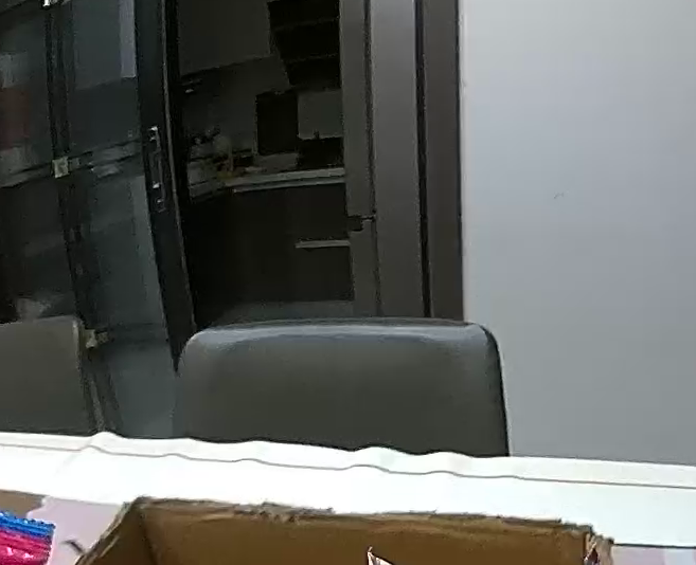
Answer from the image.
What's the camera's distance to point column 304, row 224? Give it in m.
Its depth is about 3.566 m.

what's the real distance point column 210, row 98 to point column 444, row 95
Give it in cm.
Best guess: 289.4 cm.

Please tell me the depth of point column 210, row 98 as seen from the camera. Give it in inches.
Depth: 152.4 in.

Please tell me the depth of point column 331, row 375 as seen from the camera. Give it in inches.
Depth: 27.6 in.

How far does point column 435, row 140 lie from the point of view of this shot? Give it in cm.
Around 131.3 cm.

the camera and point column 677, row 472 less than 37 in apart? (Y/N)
Y

